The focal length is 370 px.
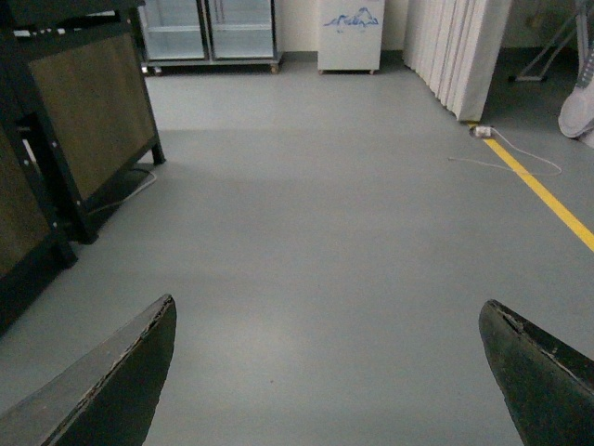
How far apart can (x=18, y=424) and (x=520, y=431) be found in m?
0.101

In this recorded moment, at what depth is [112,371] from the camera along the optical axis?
0.070 meters

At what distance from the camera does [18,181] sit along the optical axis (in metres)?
0.949

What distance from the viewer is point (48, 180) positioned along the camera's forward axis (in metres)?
1.096

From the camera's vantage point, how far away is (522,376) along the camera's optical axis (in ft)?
0.272

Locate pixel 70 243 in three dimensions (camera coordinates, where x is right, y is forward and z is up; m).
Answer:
(-0.724, 1.169, -0.052)

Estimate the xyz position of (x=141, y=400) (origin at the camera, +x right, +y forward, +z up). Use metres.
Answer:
(-0.034, 0.081, -0.038)

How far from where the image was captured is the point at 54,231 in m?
1.065

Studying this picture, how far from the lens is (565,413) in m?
0.072

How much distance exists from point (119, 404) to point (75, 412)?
12 mm

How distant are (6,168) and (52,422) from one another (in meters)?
1.114

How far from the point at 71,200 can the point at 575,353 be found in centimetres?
129.5

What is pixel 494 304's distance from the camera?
0.095 meters

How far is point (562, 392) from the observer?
0.072 meters

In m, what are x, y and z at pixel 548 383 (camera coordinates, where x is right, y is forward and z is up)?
(0.052, 0.075, -0.032)

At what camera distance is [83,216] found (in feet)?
3.822
